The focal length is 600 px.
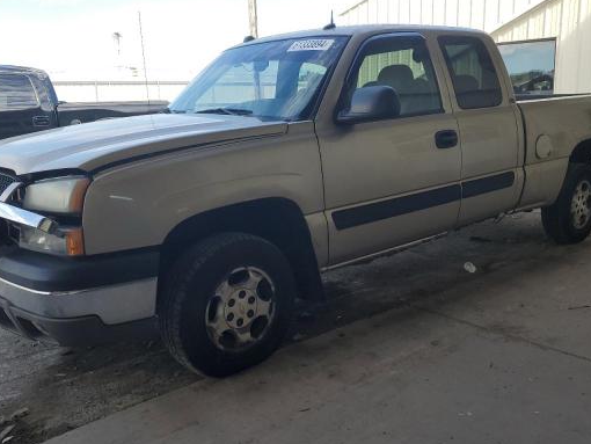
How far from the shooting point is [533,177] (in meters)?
5.11

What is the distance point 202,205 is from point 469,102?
244cm

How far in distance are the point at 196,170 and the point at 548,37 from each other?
9690 millimetres

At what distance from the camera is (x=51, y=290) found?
2753 millimetres

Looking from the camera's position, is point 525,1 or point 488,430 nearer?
point 488,430

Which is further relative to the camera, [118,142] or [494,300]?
[494,300]

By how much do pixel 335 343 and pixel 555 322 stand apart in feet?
4.97

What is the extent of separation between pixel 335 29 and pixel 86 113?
264 inches

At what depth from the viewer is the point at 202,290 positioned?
3.13m

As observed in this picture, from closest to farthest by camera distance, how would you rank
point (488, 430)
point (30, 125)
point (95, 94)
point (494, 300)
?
point (488, 430) < point (494, 300) < point (30, 125) < point (95, 94)

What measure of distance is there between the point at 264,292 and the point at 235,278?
0.22 meters

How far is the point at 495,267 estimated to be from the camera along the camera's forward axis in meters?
5.33

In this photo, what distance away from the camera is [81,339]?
283cm

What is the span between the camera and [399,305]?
14.7 ft

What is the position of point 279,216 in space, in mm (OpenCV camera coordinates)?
(-91, -34, 3541)

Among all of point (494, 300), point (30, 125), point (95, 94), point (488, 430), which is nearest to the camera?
point (488, 430)

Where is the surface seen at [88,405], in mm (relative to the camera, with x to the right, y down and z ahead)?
(-1095, 969, 3216)

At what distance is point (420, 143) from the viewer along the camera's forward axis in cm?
408

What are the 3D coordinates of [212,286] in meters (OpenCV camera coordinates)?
(-0.43, 0.34, 3.16)

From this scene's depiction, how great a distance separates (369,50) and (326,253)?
1.39 m

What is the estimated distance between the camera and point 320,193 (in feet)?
11.7

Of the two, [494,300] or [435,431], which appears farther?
[494,300]

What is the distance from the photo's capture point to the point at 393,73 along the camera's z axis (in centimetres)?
423
